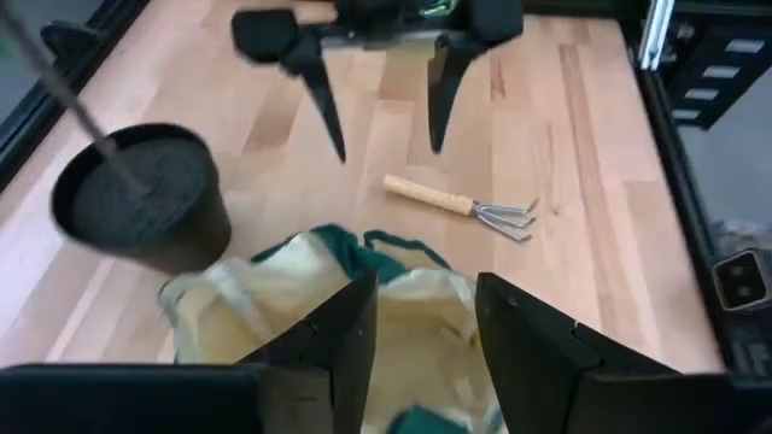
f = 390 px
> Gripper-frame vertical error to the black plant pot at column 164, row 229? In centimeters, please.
The gripper's vertical error to the black plant pot at column 164, row 229, expressed in its own frame, is 5.0 centimeters down.
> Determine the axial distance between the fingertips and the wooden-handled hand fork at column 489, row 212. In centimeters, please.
Something like 28.3 centimeters.
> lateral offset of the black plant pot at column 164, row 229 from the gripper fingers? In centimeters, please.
17.9 centimeters left to line up with the black plant pot at column 164, row 229.
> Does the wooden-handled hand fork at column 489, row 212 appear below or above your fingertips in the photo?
The wooden-handled hand fork at column 489, row 212 appears above the fingertips in the photo.
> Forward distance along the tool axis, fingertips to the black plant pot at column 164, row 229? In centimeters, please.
Approx. 17.4 centimeters.
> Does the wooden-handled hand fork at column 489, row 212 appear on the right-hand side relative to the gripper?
Yes
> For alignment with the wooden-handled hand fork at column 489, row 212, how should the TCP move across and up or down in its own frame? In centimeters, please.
To line the gripper up with the wooden-handled hand fork at column 489, row 212 in its own frame, it should move 9.1 centimeters right and 7.3 centimeters down.
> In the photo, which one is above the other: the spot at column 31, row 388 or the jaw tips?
The jaw tips appear above the spot at column 31, row 388 in the photo.
